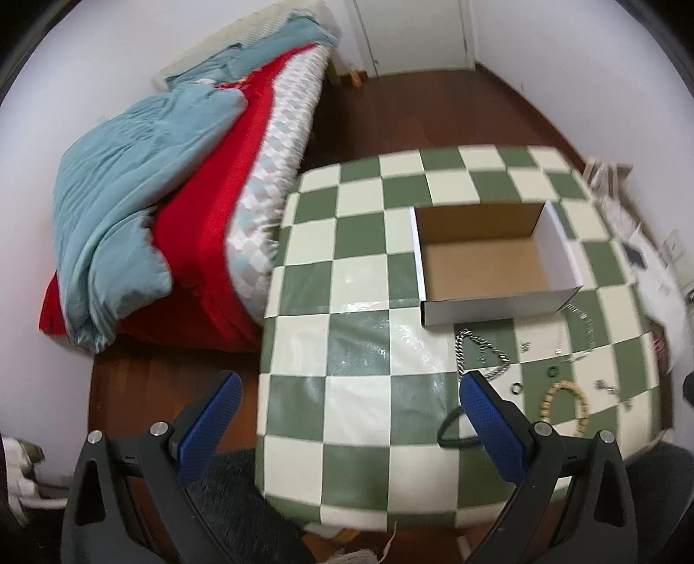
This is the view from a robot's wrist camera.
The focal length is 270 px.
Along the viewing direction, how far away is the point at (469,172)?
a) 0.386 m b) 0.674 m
a
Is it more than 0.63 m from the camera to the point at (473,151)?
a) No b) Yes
a
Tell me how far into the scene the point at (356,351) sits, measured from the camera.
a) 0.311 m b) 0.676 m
a
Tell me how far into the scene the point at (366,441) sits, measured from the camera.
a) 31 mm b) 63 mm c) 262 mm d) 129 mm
c
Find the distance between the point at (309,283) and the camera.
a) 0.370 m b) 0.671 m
a
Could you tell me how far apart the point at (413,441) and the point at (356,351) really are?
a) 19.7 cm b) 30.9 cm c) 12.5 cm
c
